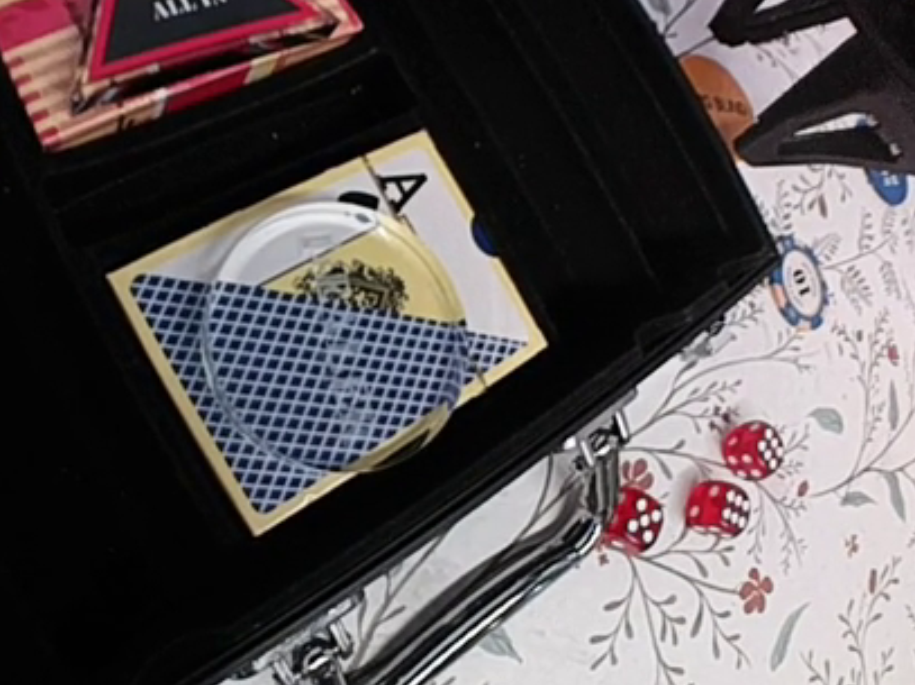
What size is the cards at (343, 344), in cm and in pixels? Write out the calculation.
Real size ≈ 6.5 cm
Edge pixels: (268, 200), (402, 455)
Size in the image = √((402 − 268)² + (455 − 200)²) = 288 px
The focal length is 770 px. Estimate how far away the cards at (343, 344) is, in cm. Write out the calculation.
Distance from the camera = focal length × real size ÷ size in the image = 770 × 6.5 ÷ 288 = 17.4 cm
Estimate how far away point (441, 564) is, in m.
0.20
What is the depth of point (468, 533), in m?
0.20
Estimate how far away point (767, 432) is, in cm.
23.5
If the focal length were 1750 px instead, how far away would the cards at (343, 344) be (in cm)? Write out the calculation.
Distance from the camera = focal length × real size ÷ size in the image = 1750 × 6.5 ÷ 288 = 39.5 cm
